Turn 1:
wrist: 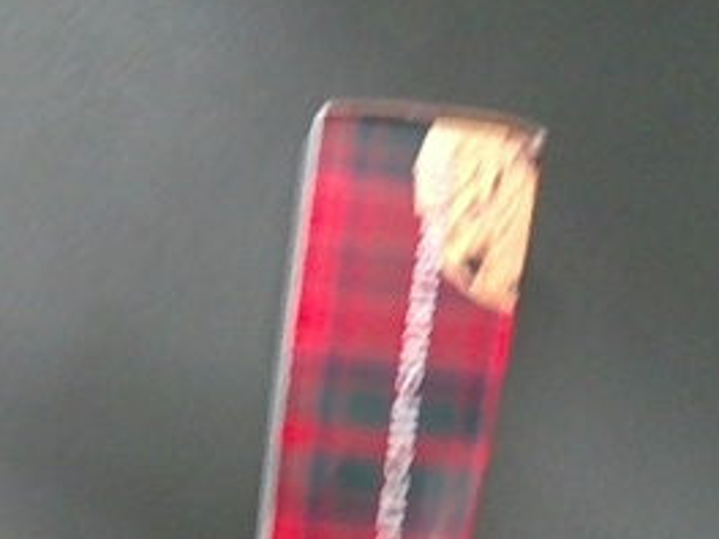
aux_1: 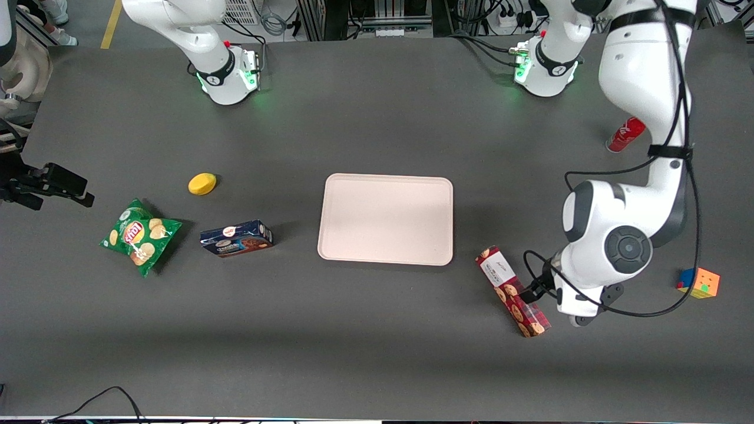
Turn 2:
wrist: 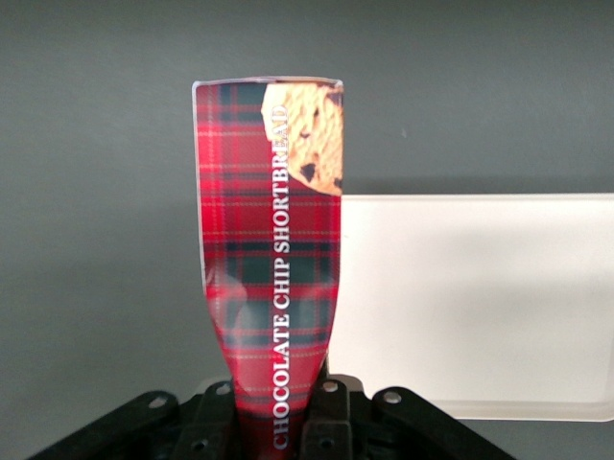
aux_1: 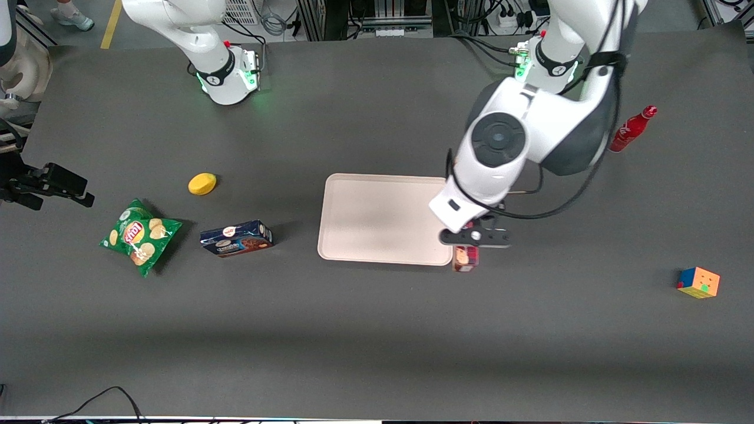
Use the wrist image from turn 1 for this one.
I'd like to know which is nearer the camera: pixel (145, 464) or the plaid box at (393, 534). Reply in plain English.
The plaid box at (393, 534) sits closer.

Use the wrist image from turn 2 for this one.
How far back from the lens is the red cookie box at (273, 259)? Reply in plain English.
About 10.3 cm.

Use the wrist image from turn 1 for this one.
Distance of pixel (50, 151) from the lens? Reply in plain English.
25.7 cm, roughly.

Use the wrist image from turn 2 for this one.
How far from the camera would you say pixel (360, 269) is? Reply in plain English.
42.0 cm, roughly.

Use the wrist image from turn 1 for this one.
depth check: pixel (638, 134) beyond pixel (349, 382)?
Yes

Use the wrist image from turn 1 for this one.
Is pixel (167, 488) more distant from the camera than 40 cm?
No

